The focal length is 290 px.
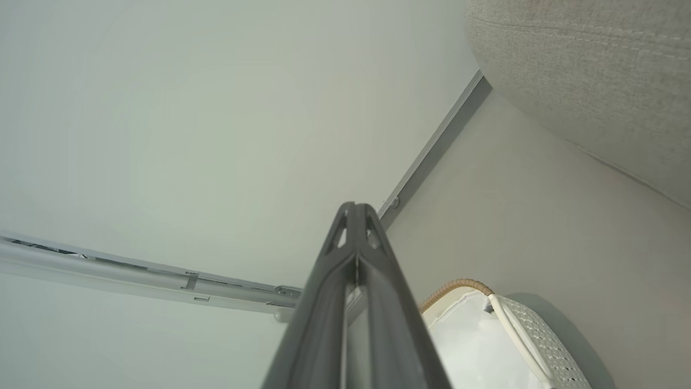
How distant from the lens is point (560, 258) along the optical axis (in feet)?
1.461

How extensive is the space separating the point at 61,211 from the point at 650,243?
110.0 centimetres

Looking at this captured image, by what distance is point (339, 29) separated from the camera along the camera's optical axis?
542 mm

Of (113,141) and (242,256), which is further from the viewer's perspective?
(242,256)

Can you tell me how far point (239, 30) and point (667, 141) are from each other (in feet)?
1.962

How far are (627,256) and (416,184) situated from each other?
0.511 m

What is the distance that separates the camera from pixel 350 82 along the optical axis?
0.605 meters

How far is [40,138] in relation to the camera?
1.786 ft

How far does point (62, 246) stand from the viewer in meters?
0.694

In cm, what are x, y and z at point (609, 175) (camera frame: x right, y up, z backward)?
(40.1, 2.8, -41.5)

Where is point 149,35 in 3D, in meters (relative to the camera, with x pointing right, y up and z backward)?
(-0.354, 0.287, -0.494)

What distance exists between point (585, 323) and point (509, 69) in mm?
372

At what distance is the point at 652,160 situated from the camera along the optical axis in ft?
0.648

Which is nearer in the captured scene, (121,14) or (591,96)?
(591,96)

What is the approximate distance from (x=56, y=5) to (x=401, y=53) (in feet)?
2.025

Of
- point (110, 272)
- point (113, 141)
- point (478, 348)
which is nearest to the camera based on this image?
point (478, 348)

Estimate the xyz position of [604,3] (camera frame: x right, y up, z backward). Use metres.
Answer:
(0.160, 0.119, -0.163)

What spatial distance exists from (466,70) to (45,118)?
877 millimetres

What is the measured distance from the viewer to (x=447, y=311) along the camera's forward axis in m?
0.471

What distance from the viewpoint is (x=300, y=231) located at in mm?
824

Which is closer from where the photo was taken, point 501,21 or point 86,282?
point 501,21

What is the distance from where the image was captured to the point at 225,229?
0.776m

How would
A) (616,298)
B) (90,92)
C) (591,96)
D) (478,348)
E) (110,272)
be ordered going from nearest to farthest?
(591,96)
(616,298)
(478,348)
(90,92)
(110,272)
